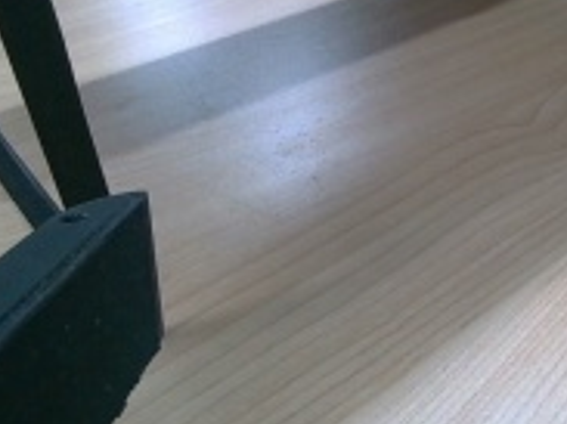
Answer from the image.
Which is the far one, the spot at pixel (x=398, y=295) or the spot at pixel (x=404, y=44)? Answer in a sentence.
Answer:
Seen from the camera, of the spot at pixel (x=398, y=295) and the spot at pixel (x=404, y=44) the further one is the spot at pixel (x=404, y=44).
Of the spot at pixel (x=106, y=147) and the spot at pixel (x=441, y=63), which is a longer way from the camera? Answer in a sentence.
Answer:
As for the spot at pixel (x=106, y=147) and the spot at pixel (x=441, y=63), the farther away is the spot at pixel (x=441, y=63).
How far does the camera sit from the spot at pixel (x=283, y=276)? Answer in a sentence.
Answer:
The distance between the lens and the spot at pixel (x=283, y=276) is 289 mm.
What's the z-distance of the spot at pixel (x=531, y=10) from the camera? Answer in a sentence.
Answer:
In camera coordinates, the spot at pixel (x=531, y=10) has a depth of 482 mm.
From the camera, how far is the spot at pixel (x=190, y=159)? Answer in a sentence.
Answer:
The spot at pixel (x=190, y=159) has a depth from the camera of 360 mm.
